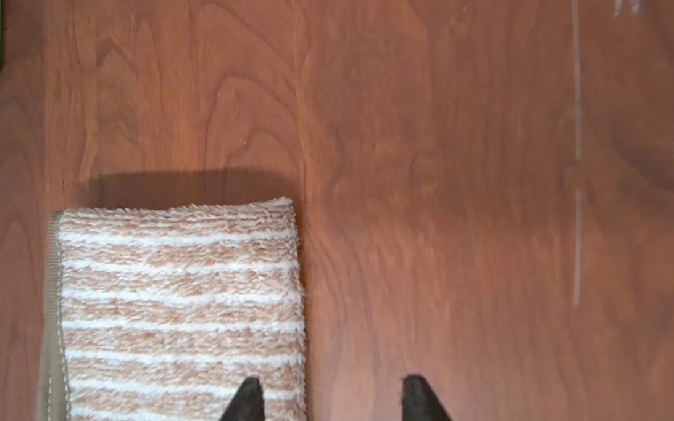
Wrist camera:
<question>From the camera, how far is the point at x=301, y=201 in centimeters?</question>
<answer>20.7 centimetres</answer>
<question>Estimate depth: the point at x=60, y=191. In centimeters, please.</question>
<answer>23.3 centimetres</answer>
<question>distance camera the point at x=68, y=269
In centimeters, please.</question>
<answer>21.1 centimetres</answer>
<question>How far off is the point at x=215, y=195 from whoever took this picture in centimeters?</question>
<answer>21.5 centimetres</answer>
<question>distance camera the point at x=39, y=334
In centimeters, please.</question>
<answer>23.3 centimetres</answer>
<question>The point at x=101, y=336 — depth in centimeters?</question>
<answer>21.3 centimetres</answer>
<question>How far into the scene is the point at x=586, y=287, counting from the camera in centimeters?</question>
<answer>18.2 centimetres</answer>
<question>Based on this photo, what's the distance between the point at x=39, y=334 and the point at x=101, y=336 in centimeters?</question>
<answer>4.9 centimetres</answer>
